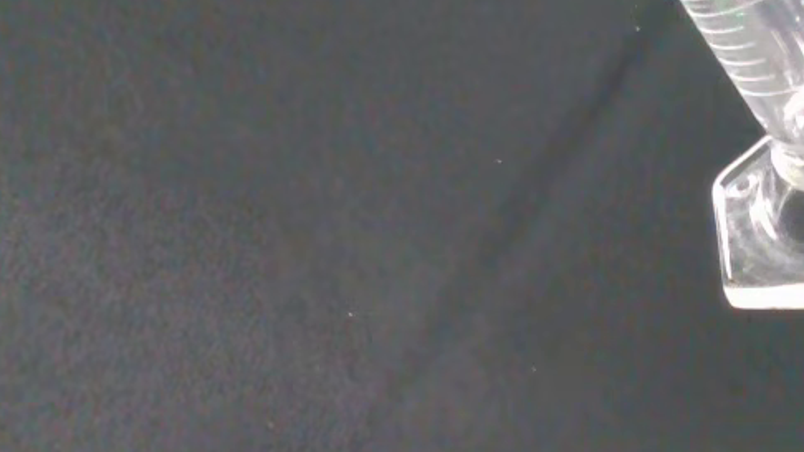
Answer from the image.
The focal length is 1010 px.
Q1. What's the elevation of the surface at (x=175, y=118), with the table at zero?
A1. 0.000 m

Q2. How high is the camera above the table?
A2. 0.282 m

